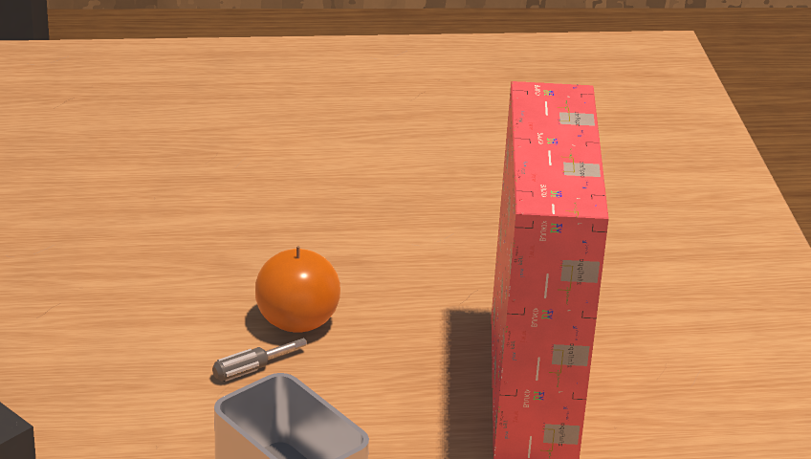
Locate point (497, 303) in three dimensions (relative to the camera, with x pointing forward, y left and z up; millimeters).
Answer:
(1361, -68, -55)

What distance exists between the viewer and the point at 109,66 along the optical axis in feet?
5.819

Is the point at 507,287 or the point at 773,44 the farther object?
the point at 773,44

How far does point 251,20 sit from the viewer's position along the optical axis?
12.763 ft

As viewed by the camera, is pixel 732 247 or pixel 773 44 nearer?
pixel 732 247

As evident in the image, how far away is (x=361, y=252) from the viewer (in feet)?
4.996

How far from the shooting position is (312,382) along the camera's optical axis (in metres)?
1.374

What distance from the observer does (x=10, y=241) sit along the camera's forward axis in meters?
1.515

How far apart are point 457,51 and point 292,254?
48.7cm

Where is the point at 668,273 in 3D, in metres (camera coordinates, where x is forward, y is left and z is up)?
(1.517, -0.216, -0.036)

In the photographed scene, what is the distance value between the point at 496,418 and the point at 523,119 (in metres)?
0.210

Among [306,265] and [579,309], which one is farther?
[306,265]

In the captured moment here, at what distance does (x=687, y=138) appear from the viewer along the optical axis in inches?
67.15

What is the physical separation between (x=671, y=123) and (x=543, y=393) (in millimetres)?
528

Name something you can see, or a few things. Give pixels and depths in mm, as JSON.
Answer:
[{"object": "box", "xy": [547, 271], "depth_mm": 1214}]

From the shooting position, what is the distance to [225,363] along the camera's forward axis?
1.363 meters

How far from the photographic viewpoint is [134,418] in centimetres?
133.1

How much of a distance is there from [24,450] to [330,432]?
0.206m
